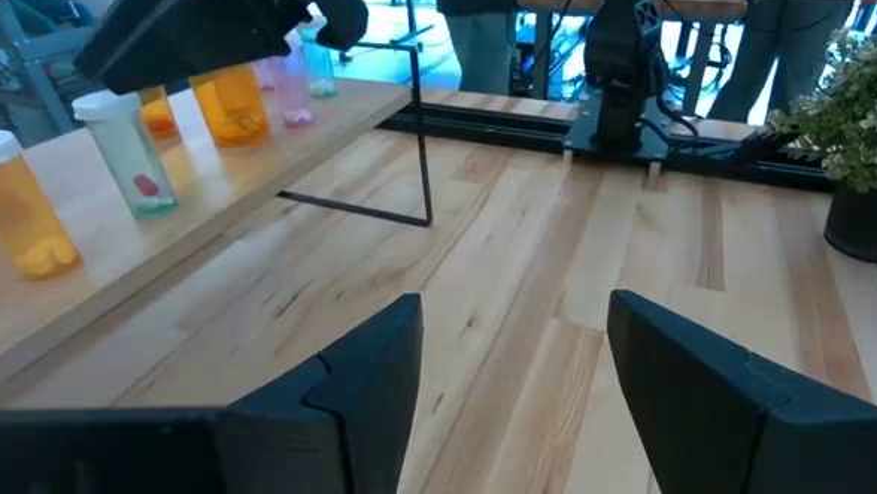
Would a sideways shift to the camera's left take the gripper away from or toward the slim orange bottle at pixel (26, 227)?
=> toward
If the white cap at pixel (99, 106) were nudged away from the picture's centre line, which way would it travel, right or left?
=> left
